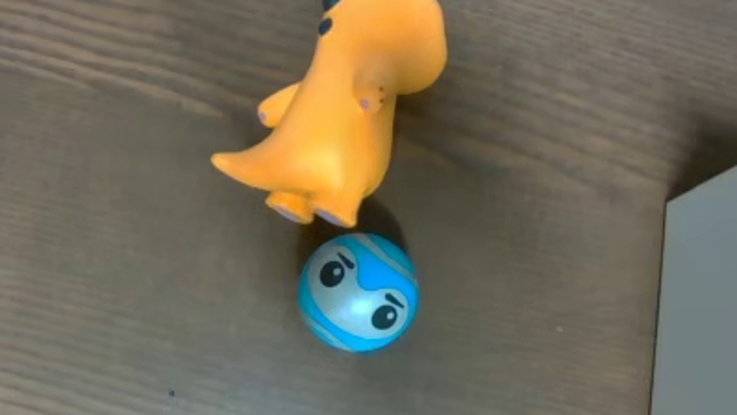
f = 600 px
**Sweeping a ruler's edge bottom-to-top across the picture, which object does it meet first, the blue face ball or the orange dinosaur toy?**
the blue face ball

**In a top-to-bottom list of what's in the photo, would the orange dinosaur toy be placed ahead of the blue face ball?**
yes

